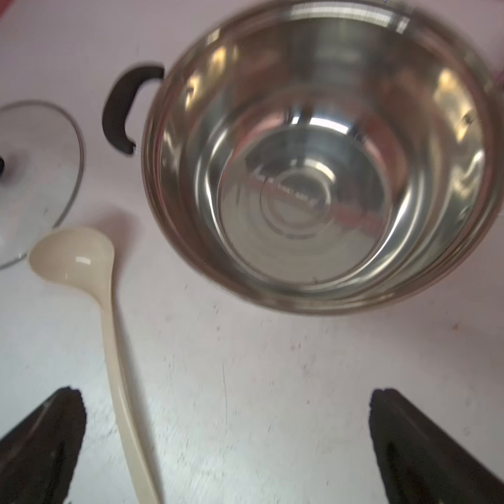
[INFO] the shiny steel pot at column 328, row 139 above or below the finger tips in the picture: above
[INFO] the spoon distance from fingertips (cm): 33.0
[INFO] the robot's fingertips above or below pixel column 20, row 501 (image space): above
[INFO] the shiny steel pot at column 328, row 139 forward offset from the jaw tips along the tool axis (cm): 28.4
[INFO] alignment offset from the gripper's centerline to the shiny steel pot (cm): 10.5 right and 2.8 up
